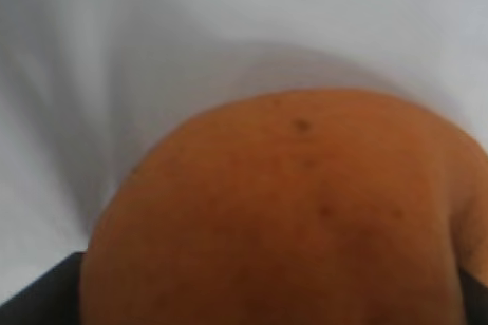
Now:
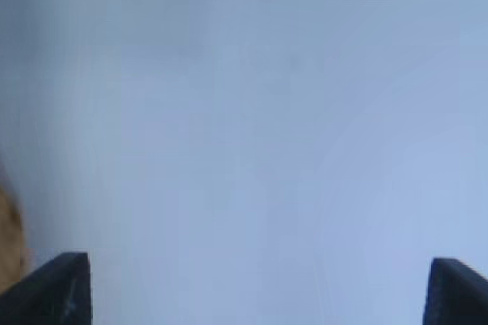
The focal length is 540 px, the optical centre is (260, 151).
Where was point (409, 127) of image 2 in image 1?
out of view
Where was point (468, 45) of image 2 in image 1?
out of view
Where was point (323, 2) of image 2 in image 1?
out of view
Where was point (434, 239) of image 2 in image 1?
out of view
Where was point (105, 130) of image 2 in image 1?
out of view
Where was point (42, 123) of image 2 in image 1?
out of view
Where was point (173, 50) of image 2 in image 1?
out of view
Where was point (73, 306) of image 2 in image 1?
on the gripper
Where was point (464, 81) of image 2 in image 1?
out of view
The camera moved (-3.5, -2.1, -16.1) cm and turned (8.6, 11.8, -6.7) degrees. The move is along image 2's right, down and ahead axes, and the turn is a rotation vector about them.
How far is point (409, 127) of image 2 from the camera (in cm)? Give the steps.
Match in image 1: out of view, so can't triangulate
Depth ≈ 28.6 cm
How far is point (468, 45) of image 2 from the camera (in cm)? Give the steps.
Match in image 1: out of view, so can't triangulate
Depth ≈ 28.1 cm
